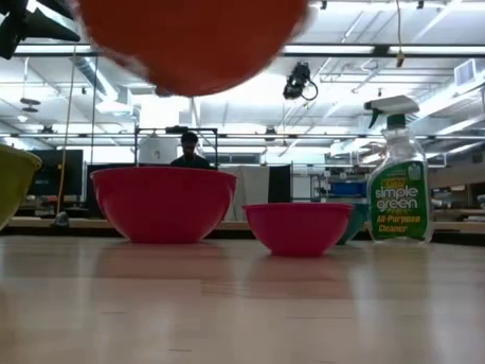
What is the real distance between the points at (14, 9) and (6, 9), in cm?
2.5
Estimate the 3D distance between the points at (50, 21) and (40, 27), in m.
0.024
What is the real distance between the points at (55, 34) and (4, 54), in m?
0.083
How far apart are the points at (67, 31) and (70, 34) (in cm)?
0.7
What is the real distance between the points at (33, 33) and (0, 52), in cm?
6.2
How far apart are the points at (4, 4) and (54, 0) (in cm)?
6.5
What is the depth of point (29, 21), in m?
0.490
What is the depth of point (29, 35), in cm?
49.4
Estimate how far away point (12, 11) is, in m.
0.480
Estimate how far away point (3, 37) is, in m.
0.492
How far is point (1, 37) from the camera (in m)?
0.492
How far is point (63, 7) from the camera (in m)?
0.474
